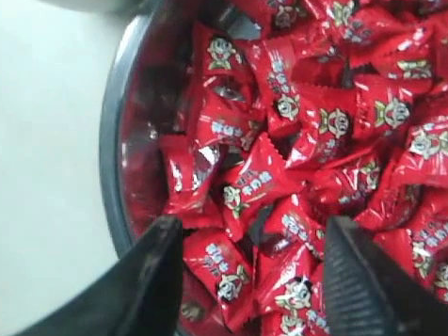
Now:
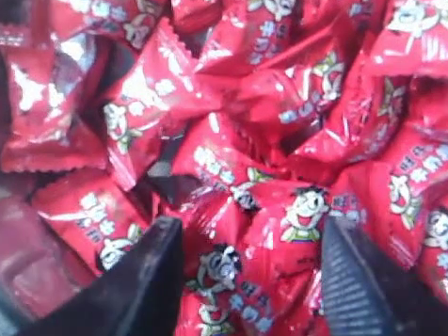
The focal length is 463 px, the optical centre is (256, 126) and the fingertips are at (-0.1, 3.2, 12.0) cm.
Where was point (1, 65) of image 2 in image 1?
[161, 160]
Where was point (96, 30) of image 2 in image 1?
[223, 141]
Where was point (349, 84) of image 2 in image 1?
[384, 179]
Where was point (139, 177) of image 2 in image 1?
[244, 233]
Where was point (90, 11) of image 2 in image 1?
[222, 132]
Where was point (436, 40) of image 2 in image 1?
[437, 162]
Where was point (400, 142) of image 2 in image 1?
[418, 220]
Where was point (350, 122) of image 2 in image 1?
[385, 204]
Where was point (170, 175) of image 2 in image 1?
[265, 233]
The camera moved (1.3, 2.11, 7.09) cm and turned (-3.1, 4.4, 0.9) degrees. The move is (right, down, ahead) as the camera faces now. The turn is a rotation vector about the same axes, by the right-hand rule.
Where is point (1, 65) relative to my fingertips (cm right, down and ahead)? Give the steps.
Match in image 1: (161, 160)
Lens distortion: small
Without the rotation = (161, 160) rotated by (3.1, -4.4, -0.9) degrees = (124, 137)
Shift in x = 124 − 1 = 123 px
Pixels from centre = 124 − 256 = -132 px
Depth = (focal length × move right − pixels from centre × move ahead) / shift = (463 × 1.3 − (-132) × 7.09) / 123 = (601.9 − (-935.88)) / 123 = 1537.78 / 123 = 12.5 cm
Right of the camera = (x − centre x) × depth / focal length = (1 − 256) × 12.5 / 463 = -6.9 cm
Down from the camera = (y − centre y) × depth / focal length = (65 − 126) × 12.5 / 463 = -1.6 cm
Offset = (right, down, depth) − fingertips = (-6.9, -1.6, 12.5) − (-0.1, 3.2, 12.0) = (-6.8, -4.8, 0.5) cm
Would closing now pinch that exact spot? no
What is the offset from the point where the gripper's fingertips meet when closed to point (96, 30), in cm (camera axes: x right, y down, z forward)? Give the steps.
Match in image 1: (223, 141)
Lens distortion: small
Without the rotation = (223, 141) rotated by (3.1, -4.4, -0.9) degrees = (187, 117)
Shift in x = 187 − 96 = 91 px
Pixels from centre = 187 − 256 = -69 px
Depth = (focal length × move right − pixels from centre × move ahead) / shift = (463 × 1.3 − (-69) × 7.09) / 91 = (601.9 − (-489.21)) / 91 = 1091.11 / 91 = 12.0 cm
Right of the camera = (x − centre x) × depth / focal length = (96 − 256) × 12.0 / 463 = -4.1 cm
Down from the camera = (y − centre y) × depth / focal length = (30 − 126) × 12.0 / 463 = -2.5 cm
Offset = (right, down, depth) − fingertips = (-4.1, -2.5, 12.0) − (-0.1, 3.2, 12.0) = (-4.0, -5.7, 0.0) cm
Would closing now pinch that exact spot? no
